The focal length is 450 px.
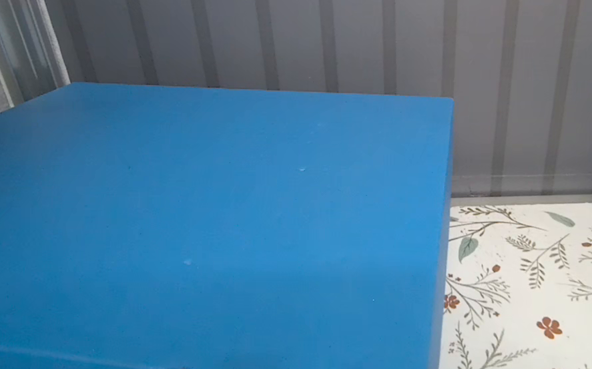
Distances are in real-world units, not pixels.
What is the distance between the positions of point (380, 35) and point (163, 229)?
10.19 inches

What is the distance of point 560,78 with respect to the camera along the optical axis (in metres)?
0.382

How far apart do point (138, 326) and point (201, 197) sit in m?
0.080

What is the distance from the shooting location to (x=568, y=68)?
376 mm

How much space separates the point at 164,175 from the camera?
279mm

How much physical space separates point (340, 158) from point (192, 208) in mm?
84

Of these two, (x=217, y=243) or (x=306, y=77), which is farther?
(x=306, y=77)

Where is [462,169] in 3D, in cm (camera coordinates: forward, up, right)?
(44.8, 1.4, 17.6)

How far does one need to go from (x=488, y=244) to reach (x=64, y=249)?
0.296 metres

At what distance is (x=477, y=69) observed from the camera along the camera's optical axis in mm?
394

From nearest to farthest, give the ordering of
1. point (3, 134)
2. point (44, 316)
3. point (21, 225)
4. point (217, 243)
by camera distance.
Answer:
point (44, 316) < point (217, 243) < point (21, 225) < point (3, 134)

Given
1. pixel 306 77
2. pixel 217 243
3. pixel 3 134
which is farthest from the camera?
pixel 306 77

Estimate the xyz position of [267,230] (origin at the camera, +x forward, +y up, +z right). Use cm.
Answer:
(22.1, -1.9, -1.0)

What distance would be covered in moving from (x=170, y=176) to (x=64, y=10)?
0.826 ft

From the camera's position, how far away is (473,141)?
0.430 metres

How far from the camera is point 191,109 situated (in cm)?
36.2

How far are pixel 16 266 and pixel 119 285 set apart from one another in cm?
5.1

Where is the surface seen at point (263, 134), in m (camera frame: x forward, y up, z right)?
(0.311, 0.032, -0.018)

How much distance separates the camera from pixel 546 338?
282 mm

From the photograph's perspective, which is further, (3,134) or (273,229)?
(3,134)

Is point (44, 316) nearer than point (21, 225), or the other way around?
point (44, 316)

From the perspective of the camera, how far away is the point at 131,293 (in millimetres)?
200

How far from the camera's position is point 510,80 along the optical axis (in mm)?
392
